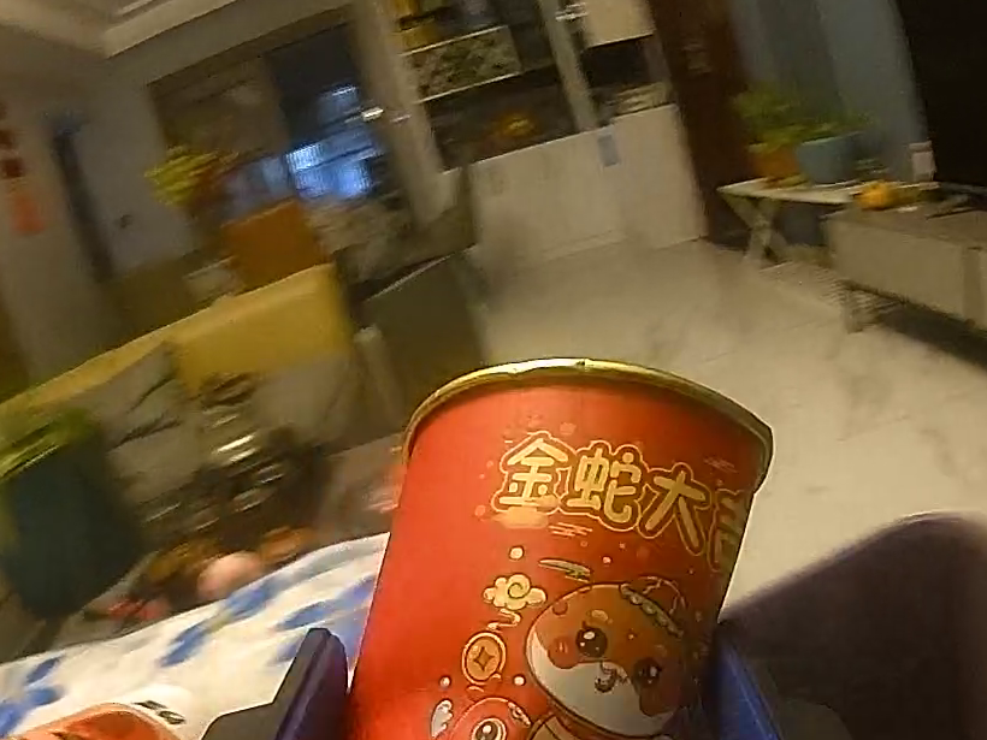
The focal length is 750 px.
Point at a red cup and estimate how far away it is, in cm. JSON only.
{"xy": [571, 519], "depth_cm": 10.0}
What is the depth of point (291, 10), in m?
4.09
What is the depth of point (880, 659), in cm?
30.1
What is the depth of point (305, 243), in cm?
293.4
